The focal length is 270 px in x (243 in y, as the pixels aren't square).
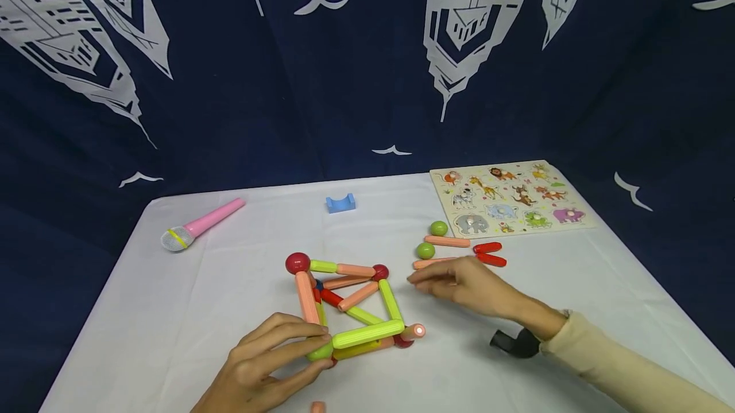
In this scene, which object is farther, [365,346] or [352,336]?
[365,346]

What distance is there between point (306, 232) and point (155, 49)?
0.40 metres

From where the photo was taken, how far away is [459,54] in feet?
1.42

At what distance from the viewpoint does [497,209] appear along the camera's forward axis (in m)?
0.60

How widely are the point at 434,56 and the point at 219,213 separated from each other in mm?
535

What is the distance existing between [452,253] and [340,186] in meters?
0.31

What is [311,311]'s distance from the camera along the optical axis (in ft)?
1.09

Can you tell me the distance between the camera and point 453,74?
46.0 cm

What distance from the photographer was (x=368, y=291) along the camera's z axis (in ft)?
1.55

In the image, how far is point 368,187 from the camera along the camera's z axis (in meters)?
0.66

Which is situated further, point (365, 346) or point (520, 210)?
point (520, 210)

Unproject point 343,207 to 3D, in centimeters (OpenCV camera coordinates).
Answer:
(-3.8, 0.0, 60.1)

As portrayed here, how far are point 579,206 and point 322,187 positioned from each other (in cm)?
57.2

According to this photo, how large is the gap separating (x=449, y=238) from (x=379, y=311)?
0.686 feet

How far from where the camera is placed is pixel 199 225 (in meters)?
0.56

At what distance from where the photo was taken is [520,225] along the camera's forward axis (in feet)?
1.87

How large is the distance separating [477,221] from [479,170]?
175mm

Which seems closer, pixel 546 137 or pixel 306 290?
pixel 306 290

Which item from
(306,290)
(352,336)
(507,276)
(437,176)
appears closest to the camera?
(352,336)

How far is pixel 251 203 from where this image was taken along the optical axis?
63.8 cm

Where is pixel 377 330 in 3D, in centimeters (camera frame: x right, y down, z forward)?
(2.0, 16.1, 32.0)

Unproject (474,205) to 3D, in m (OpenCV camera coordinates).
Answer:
(0.254, -0.005, 0.609)

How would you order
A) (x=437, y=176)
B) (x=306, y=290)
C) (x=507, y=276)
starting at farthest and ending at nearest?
(x=437, y=176), (x=507, y=276), (x=306, y=290)
